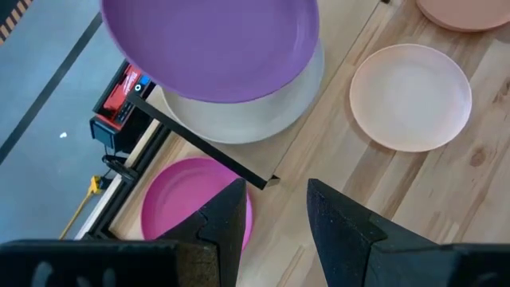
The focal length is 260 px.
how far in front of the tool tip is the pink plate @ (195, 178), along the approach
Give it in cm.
31.8 centimetres from the fingertips.

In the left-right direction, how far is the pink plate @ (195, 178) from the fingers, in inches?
Maybe 4.7 inches to the left.

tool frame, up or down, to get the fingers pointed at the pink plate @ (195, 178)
Go down.

